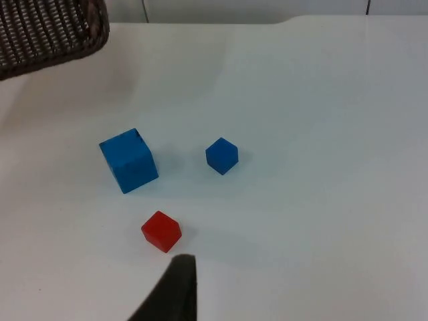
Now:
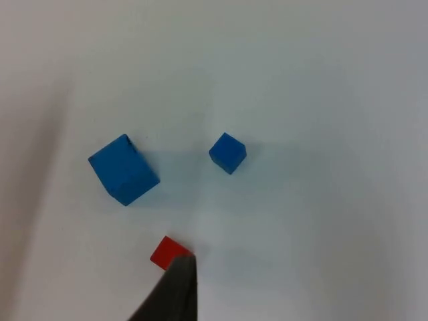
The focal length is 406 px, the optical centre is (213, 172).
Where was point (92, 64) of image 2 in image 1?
[112, 91]
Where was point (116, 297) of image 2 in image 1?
[103, 268]
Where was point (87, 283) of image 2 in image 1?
[78, 255]
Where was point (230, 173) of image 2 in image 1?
[223, 174]
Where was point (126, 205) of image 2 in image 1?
[125, 193]
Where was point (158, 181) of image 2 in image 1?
[157, 176]
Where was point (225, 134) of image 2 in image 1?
[221, 138]
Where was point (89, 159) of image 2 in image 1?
[100, 144]
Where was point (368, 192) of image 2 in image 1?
[344, 193]
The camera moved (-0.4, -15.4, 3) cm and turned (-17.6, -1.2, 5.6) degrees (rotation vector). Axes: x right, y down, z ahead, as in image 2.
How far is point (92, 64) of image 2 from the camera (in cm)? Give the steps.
Match in image 1: (112, 91)
Lens distortion: small
Without the rotation = (112, 91) rotated by (17.6, 1.2, -5.6) degrees = (95, -39)
Shift in y = -39 − 64 = -103 px
Pixels from centre = -39 − 172 = -211 px
Depth = (focal length × move down − pixels from centre × move ahead) / shift = (406 × (-15.4) − (-211) × 3) / (-103) = (-6252.4 − (-633)) / (-103) = -5619.4 / (-103) = 54.6 cm
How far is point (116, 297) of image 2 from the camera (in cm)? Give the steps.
Match in image 1: (103, 268)
Lens distortion: small
Without the rotation = (103, 268) rotated by (17.6, 1.2, -5.6) degrees = (119, 151)
Shift in y = 151 − 297 = -146 px
Pixels from centre = 151 − 172 = -21 px
Depth = (focal length × move down − pixels from centre × move ahead) / shift = (406 × (-15.4) − (-21) × 3) / (-146) = (-6252.4 − (-63)) / (-146) = -6189.4 / (-146) = 42.4 cm
